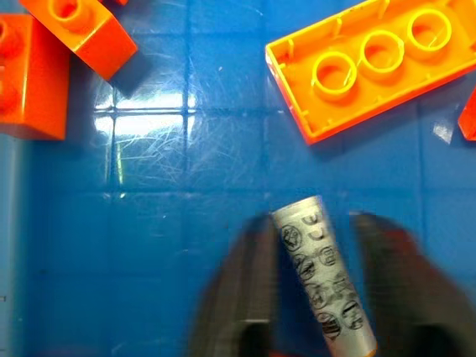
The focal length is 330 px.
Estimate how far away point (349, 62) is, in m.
0.107
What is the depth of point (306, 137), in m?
0.111
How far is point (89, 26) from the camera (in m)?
0.099
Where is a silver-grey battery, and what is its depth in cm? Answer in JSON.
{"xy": [323, 278], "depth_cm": 9.9}
